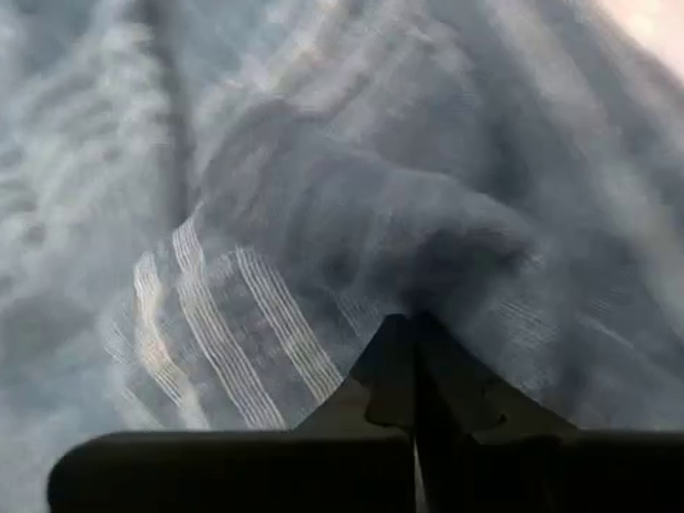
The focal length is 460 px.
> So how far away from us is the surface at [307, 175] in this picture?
Depth: 4.8 inches.
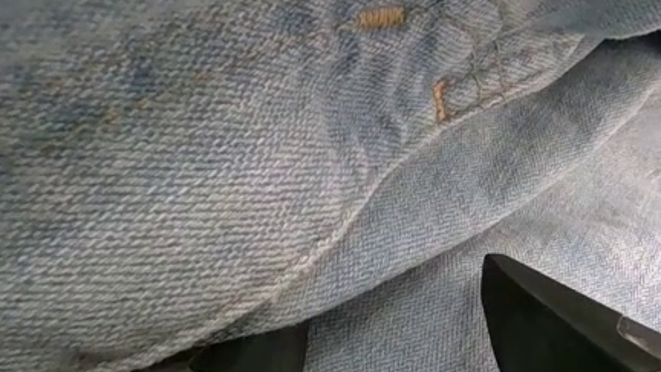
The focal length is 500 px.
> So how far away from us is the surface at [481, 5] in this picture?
Depth: 3.5 inches.
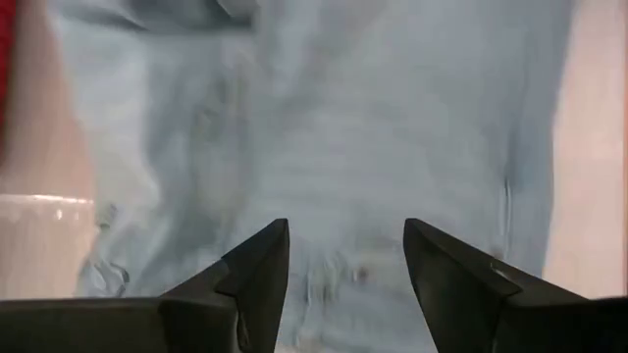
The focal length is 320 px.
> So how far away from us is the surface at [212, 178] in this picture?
Depth: 11.6 inches.
